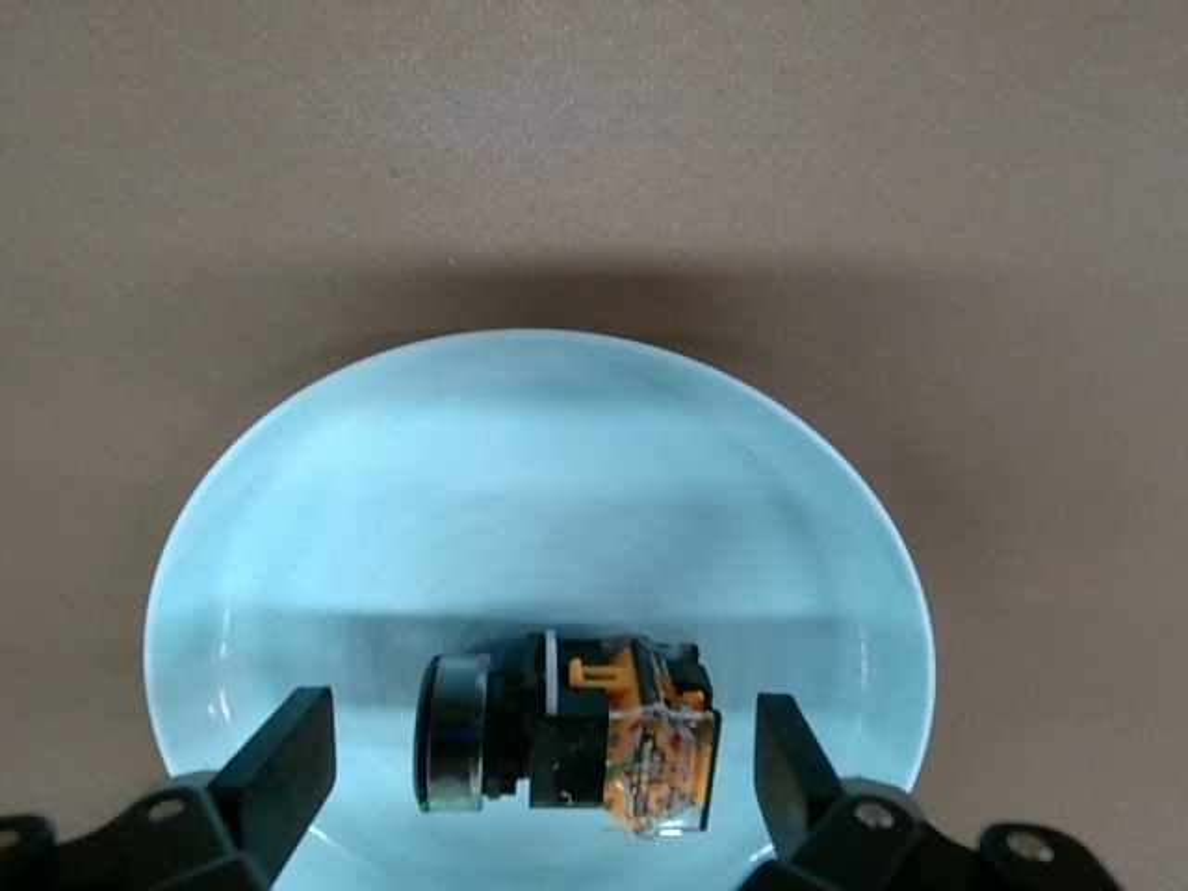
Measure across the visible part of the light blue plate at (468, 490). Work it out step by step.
Actual size: about 17.5 cm
Edge pixels: (149, 610), (925, 610)
Size in the image = 925 - 149 = 776 px
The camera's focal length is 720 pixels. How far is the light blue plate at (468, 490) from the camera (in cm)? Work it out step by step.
Distance from the camera = focal length * actual size / size in the image = 720 * 17.5 / 776 = 16.2 cm
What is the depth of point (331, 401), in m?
0.152
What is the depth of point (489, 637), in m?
0.185
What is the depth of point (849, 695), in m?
0.182
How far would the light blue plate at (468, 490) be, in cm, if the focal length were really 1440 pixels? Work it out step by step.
Distance from the camera = focal length * actual size / size in the image = 1440 * 17.5 / 776 = 32.5 cm
